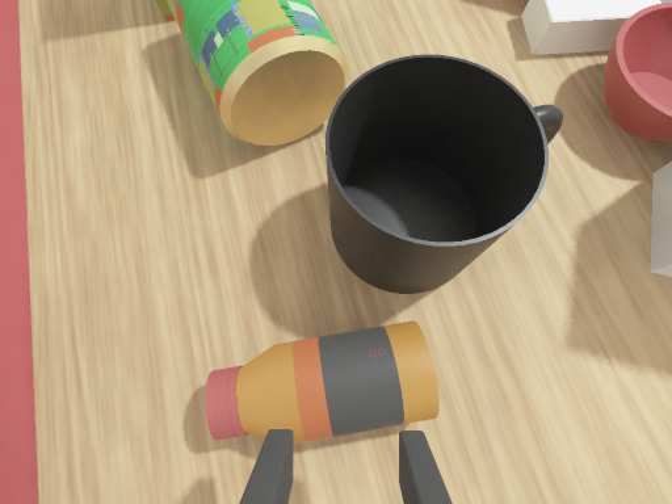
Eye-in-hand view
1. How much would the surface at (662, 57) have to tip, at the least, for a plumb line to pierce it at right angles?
57 deg
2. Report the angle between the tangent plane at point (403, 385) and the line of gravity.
76 deg
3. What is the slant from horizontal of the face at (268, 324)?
0 deg
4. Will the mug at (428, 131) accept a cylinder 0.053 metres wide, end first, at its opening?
Yep
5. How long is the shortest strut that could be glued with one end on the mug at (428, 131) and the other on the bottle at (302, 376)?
0.018 metres
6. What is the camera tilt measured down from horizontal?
72 deg
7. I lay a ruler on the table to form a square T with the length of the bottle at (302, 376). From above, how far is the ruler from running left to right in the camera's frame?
82 deg
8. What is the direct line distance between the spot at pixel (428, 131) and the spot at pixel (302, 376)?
0.141 metres
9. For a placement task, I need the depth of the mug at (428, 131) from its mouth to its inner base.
0.077 metres
